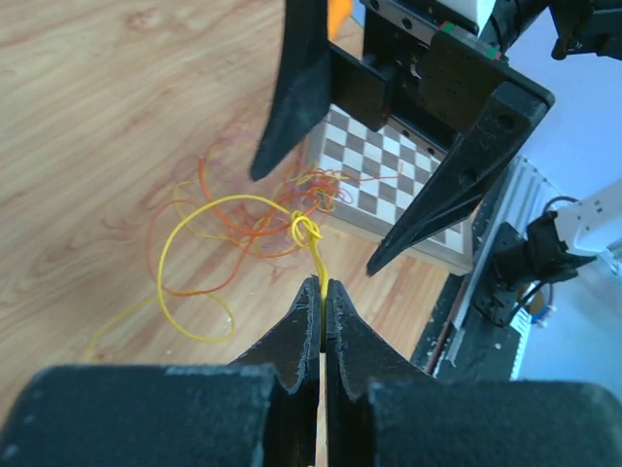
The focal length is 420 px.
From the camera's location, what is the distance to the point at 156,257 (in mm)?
443

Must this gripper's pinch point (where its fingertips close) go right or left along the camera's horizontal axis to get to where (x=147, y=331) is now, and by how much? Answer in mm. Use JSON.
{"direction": "left", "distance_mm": 162}

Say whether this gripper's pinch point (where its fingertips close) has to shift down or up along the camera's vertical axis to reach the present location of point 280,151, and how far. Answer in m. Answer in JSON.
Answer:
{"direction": "up", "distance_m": 0.072}

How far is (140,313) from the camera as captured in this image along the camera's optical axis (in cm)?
41.5

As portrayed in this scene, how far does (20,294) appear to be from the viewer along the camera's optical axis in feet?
1.237

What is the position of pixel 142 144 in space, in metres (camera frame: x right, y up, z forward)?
(-0.192, 0.101, 0.486)

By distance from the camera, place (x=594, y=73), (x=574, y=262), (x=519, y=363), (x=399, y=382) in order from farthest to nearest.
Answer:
(x=594, y=73) > (x=519, y=363) > (x=574, y=262) > (x=399, y=382)

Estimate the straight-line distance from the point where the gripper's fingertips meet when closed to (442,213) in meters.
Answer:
0.113

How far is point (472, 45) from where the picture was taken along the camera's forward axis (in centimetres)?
18.4

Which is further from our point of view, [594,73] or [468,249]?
[594,73]

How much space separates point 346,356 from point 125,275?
39.2cm

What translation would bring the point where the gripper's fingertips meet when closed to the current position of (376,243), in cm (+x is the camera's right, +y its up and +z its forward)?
(8.8, 0.4, 43.8)

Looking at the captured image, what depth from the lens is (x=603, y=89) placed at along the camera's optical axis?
0.713 m

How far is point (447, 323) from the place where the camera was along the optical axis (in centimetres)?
59.1

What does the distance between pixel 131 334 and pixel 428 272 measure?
400 mm

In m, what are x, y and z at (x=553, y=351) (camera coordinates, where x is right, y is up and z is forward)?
(0.393, -0.191, 0.659)

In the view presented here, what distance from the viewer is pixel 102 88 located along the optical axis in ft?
1.614

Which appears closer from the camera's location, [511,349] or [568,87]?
[511,349]

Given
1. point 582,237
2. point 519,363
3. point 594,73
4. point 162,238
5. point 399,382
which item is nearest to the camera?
point 399,382

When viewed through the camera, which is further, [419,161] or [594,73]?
[594,73]

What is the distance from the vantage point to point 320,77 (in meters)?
0.253

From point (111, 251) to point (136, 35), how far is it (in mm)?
295

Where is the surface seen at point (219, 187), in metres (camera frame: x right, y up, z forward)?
(-0.110, 0.055, 0.510)

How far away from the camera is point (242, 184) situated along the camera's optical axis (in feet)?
1.725

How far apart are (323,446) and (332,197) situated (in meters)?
0.501

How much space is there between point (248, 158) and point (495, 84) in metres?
0.396

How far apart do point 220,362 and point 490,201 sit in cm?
56.4
